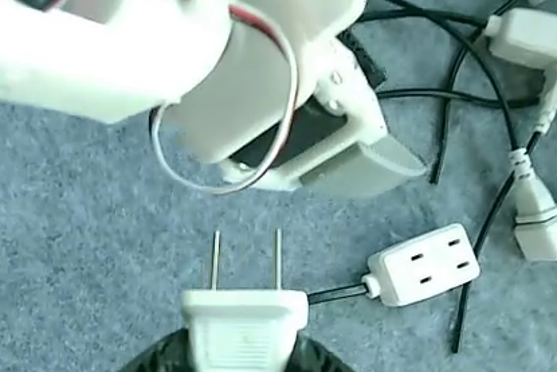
How wide does the outlet socket @ [423, 265] measure, in millimetres? Roughly is fine.
Answer:
I'd estimate 29 millimeters.
Which has the larger distance to the camera, the two-prong plug @ [240, 325] or the outlet socket @ [423, 265]?
Answer:
The outlet socket, I'd say.
dist the two-prong plug @ [240, 325] to the outlet socket @ [423, 265], in millimetres? Roughly is fine.
Answer:
That's roughly 185 millimeters.
The length of the outlet socket @ [423, 265] is what, in millimetres? Roughly is fine.
Answer:
Looks like 56 millimeters.
